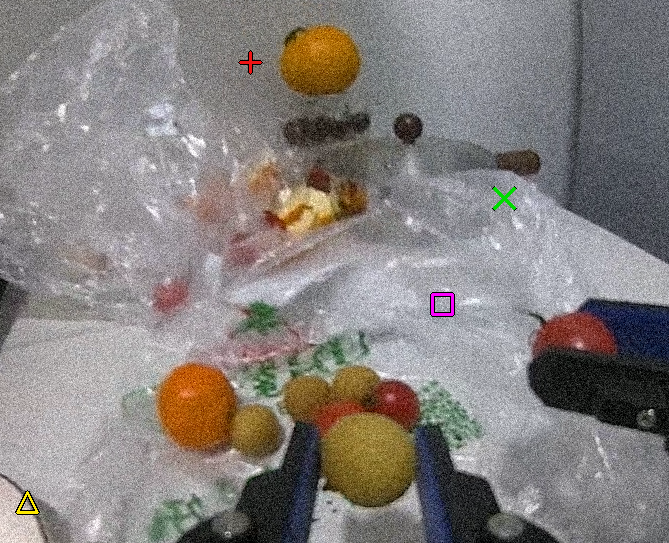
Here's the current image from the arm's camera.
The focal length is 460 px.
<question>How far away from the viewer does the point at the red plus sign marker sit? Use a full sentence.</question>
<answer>From where the picture was taken, the point at the red plus sign marker is about 59 cm away.</answer>
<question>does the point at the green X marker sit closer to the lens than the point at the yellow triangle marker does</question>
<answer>No</answer>
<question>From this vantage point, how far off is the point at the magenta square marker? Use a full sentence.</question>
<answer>From where the picture was taken, the point at the magenta square marker is about 28 cm away.</answer>
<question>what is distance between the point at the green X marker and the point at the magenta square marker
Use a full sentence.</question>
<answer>Measured in 3D, the distance from the point at the green X marker to the point at the magenta square marker is 8 cm.</answer>
